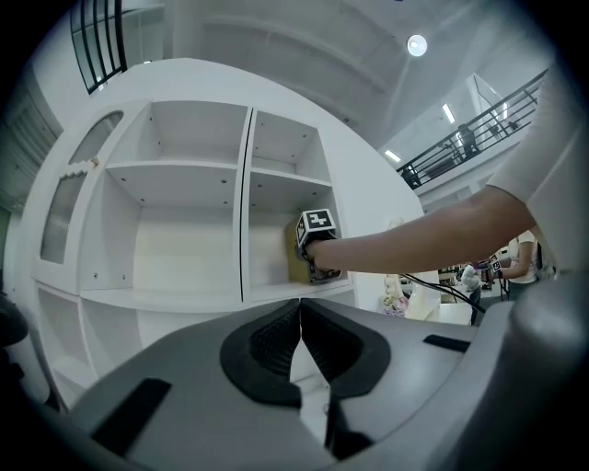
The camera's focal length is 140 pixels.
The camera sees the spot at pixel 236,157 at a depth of 0.57 m.
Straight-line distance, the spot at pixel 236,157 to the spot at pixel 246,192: 0.41 m.
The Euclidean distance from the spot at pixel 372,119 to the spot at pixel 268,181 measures 4.67 m.
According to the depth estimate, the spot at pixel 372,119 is 3.00 m from the camera.
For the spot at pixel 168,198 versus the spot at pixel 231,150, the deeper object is the spot at pixel 231,150.
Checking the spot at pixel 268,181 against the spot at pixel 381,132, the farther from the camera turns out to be the spot at pixel 381,132.
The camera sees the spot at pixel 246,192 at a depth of 0.31 m.
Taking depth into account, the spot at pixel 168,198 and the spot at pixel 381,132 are 5.26 m apart.
